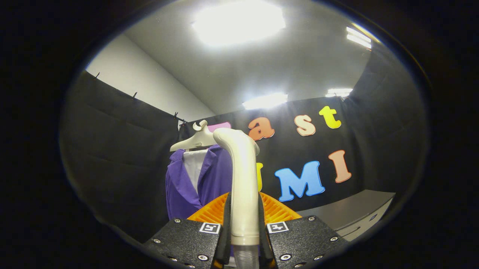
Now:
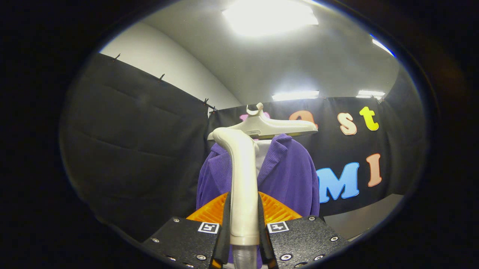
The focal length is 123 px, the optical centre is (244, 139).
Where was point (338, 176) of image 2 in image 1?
[298, 175]
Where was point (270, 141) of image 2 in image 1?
[207, 150]
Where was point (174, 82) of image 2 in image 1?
[146, 98]
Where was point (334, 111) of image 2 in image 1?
[292, 115]
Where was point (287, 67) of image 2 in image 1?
[253, 75]
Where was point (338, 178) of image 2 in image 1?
[299, 176]
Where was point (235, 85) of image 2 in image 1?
[205, 95]
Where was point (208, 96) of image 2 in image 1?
[178, 108]
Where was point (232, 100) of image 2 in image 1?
[203, 110]
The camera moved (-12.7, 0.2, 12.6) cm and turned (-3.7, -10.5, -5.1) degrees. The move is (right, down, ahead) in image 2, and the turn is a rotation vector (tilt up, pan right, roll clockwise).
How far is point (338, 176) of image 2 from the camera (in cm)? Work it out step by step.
Same point in image 1: (298, 175)
Lens distortion: too large to triangulate
Depth by eye ≈ 63.2 cm
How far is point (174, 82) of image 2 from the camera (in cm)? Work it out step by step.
Same point in image 1: (146, 98)
Lens distortion: too large to triangulate
Depth by eye ≈ 131.4 cm
